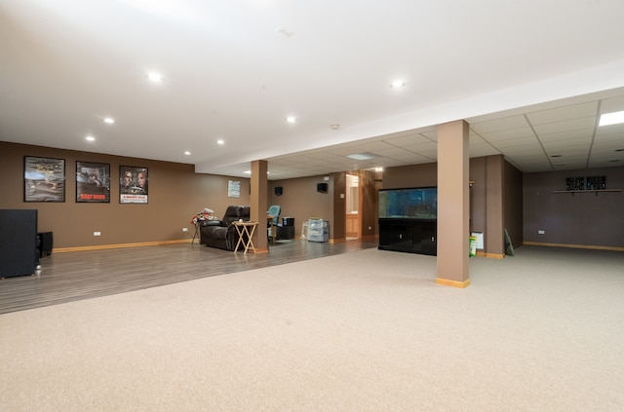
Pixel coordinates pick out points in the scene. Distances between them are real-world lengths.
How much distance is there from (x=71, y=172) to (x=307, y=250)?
6.10 m

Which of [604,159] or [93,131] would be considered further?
[604,159]

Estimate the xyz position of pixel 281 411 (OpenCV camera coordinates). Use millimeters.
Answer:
(-156, 1045, 1468)

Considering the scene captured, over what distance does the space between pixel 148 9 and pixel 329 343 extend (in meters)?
2.81

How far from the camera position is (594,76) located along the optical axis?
116 inches

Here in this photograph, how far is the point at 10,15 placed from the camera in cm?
214

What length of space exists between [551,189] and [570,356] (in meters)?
8.37

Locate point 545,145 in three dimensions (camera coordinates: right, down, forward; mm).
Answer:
(4291, -1111, 5309)

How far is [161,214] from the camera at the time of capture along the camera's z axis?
28.1 ft

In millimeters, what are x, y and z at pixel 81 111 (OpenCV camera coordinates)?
(-3461, -1420, 4336)

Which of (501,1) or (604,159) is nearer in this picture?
(501,1)

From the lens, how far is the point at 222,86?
11.3 ft

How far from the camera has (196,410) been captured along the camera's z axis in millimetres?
1478

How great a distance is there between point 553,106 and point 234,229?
6.25m

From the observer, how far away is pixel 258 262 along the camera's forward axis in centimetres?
557

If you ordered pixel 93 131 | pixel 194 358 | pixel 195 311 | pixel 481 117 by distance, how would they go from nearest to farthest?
1. pixel 194 358
2. pixel 195 311
3. pixel 481 117
4. pixel 93 131

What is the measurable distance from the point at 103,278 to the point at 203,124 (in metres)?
2.86

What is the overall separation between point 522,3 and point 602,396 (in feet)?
8.35

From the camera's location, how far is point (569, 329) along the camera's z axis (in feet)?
8.20

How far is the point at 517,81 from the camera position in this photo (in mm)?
3273

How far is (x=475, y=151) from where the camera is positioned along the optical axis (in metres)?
5.96

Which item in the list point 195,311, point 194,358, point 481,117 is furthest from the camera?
point 481,117
